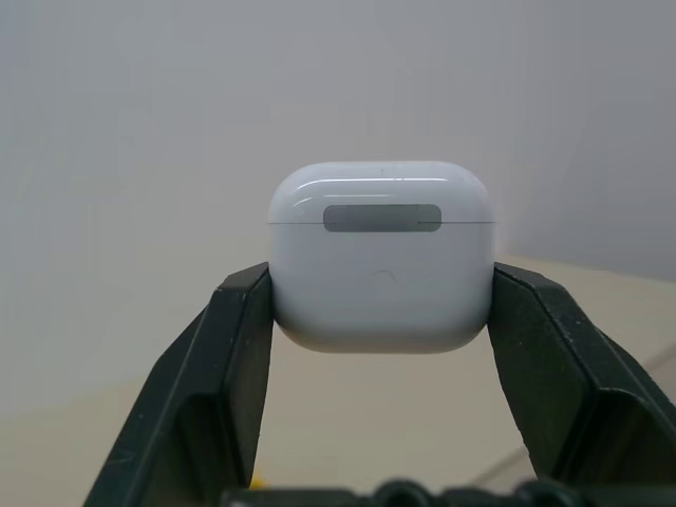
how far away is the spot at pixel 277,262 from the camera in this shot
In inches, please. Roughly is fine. 4
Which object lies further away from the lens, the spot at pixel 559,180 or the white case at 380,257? spot at pixel 559,180
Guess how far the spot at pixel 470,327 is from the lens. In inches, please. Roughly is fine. 4
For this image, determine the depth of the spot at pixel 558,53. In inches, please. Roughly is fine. 31
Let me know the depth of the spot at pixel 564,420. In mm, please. 64
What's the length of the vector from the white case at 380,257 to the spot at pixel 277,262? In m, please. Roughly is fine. 0.02
